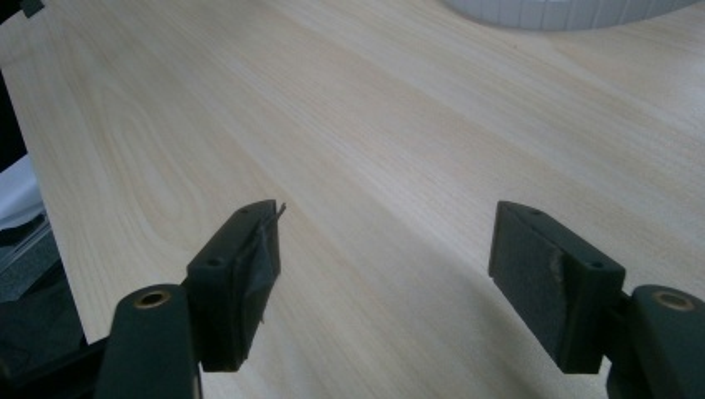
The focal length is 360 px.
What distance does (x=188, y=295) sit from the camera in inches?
2.63

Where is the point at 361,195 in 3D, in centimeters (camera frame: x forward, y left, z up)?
(15.6, -0.5, 0.2)

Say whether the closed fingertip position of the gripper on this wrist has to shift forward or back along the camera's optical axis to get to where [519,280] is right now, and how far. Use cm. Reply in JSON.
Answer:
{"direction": "back", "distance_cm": 2.5}

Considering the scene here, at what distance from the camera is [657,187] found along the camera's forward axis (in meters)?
0.126

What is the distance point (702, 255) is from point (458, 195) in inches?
3.05

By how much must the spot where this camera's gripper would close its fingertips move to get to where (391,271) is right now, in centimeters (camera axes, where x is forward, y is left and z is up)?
(2.5, -0.6, -1.9)

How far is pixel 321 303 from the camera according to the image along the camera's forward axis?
0.140 meters

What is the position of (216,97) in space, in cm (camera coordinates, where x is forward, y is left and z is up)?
(21.4, 8.0, 6.2)

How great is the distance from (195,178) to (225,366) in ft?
0.456

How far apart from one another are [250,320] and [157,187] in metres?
0.148

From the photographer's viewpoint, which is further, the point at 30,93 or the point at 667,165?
the point at 30,93

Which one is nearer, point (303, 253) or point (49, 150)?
point (303, 253)

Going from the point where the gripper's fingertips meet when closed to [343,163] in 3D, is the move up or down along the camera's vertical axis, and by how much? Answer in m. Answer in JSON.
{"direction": "up", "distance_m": 0.025}

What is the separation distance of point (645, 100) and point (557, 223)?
0.100 m

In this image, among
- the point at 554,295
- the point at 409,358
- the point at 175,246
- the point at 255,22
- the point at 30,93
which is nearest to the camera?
the point at 554,295

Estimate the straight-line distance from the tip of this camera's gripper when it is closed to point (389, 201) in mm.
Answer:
40

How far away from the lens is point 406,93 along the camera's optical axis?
0.175m

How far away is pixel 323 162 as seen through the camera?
17.0 cm

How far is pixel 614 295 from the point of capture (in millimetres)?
67

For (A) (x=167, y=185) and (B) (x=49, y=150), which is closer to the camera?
(A) (x=167, y=185)

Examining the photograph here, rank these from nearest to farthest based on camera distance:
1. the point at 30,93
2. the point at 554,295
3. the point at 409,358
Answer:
the point at 554,295
the point at 409,358
the point at 30,93

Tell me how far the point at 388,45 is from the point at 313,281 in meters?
0.130

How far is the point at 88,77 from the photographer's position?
0.885 ft

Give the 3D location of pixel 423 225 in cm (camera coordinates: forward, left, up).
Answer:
(14.3, -2.9, -1.0)

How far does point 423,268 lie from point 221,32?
0.211 metres

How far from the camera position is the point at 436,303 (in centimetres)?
12.8

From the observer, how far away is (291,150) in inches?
7.03
